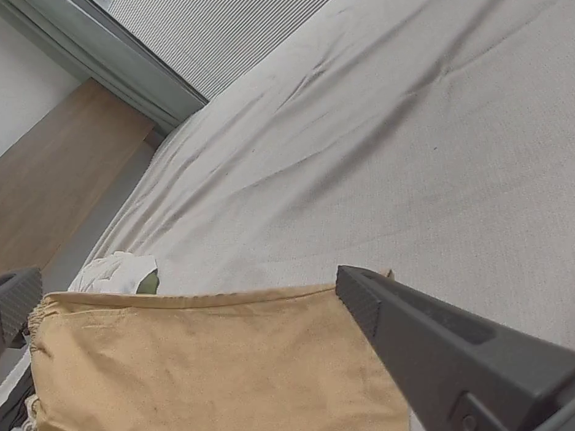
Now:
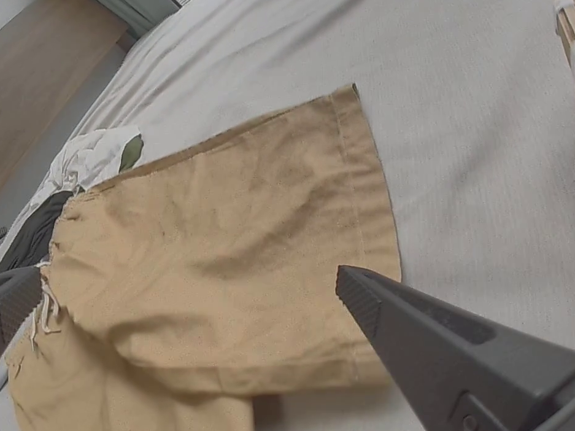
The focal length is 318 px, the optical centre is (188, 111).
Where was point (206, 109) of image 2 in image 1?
[221, 257]
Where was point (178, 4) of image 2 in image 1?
[204, 100]
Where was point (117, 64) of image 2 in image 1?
[143, 167]
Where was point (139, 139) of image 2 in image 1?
[155, 276]
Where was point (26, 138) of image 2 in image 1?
[50, 246]
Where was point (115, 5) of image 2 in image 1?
[141, 104]
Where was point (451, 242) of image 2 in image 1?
out of view
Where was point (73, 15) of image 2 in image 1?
[99, 116]
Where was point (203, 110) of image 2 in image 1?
[218, 257]
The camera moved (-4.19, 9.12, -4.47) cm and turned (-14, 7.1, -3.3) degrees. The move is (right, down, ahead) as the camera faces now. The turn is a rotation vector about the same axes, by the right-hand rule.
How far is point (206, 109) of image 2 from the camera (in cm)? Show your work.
In image 1: (221, 257)
Lens distortion: too large to triangulate
Depth ≈ 46.5 cm
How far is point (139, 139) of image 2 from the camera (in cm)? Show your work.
In image 1: (155, 276)
Lens distortion: too large to triangulate
Depth ≈ 57.7 cm
